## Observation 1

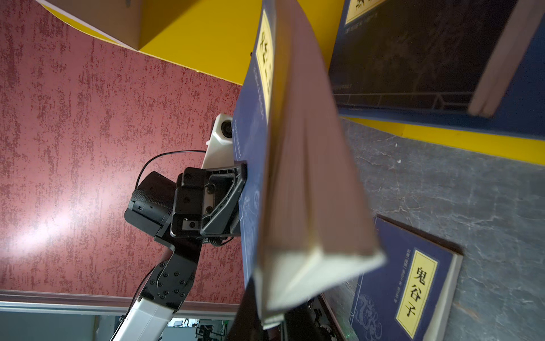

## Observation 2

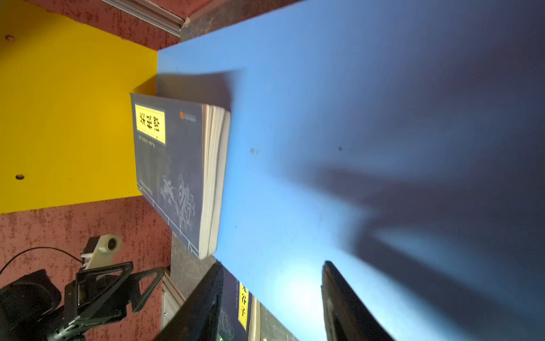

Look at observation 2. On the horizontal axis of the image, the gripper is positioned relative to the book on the right.
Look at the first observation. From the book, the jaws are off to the left as seen in the photo.
